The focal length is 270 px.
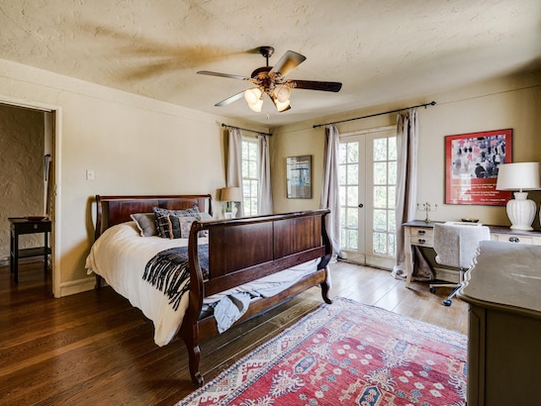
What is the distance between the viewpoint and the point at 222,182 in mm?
4683

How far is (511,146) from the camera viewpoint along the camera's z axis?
3.24 m

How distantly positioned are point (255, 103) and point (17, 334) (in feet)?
9.23

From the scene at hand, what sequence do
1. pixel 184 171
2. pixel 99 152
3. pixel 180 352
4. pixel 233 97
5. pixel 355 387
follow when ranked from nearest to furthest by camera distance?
pixel 355 387
pixel 180 352
pixel 233 97
pixel 99 152
pixel 184 171

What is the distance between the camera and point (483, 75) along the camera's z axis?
318cm

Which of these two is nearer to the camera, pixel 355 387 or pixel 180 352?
pixel 355 387

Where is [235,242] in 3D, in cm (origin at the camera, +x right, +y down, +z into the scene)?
(-26, 29, 201)

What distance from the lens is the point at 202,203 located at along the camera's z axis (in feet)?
14.0

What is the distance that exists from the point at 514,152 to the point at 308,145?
2785 millimetres

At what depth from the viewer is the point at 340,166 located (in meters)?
4.64

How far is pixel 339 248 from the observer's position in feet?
15.3

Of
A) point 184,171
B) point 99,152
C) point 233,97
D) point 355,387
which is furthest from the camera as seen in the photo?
point 184,171

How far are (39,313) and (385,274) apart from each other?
164 inches

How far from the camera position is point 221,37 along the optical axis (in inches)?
87.7

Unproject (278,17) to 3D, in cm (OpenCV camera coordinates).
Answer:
(5, -138, 200)

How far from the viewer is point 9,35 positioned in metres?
2.14

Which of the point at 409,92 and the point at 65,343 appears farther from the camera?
the point at 409,92

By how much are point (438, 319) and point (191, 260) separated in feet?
7.82

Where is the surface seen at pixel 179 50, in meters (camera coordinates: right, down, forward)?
(-0.84, -1.40, 2.42)

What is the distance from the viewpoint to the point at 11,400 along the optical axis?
4.95 feet

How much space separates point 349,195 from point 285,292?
256cm

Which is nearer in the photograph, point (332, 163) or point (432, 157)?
point (432, 157)

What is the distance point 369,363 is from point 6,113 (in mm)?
6114
